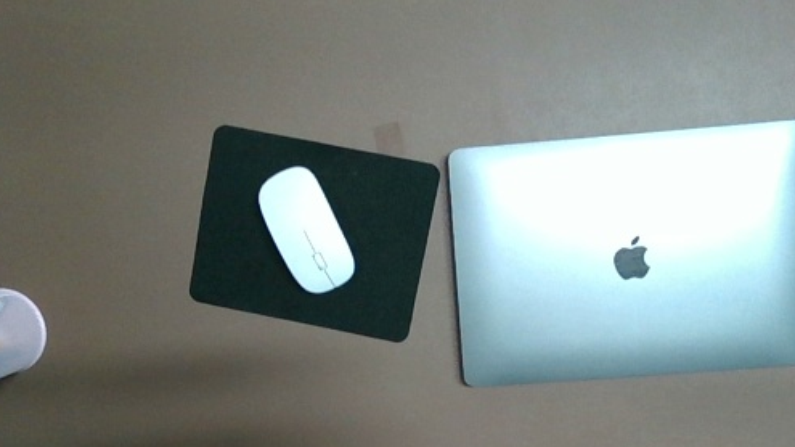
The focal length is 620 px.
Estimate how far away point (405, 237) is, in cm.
55.7
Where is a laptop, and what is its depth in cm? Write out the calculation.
Pixel: (636, 254)
Edges: (625, 135), (642, 373)
Size in pixels = √((642 - 625)² + (373 - 135)²) = 239 px
Actual size ≈ 20.7 cm
Depth = focal length × actual size / size in pixels = 620 × 20.7 / 239 = 53.7 cm
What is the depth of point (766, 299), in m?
0.54
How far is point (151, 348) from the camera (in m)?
0.58
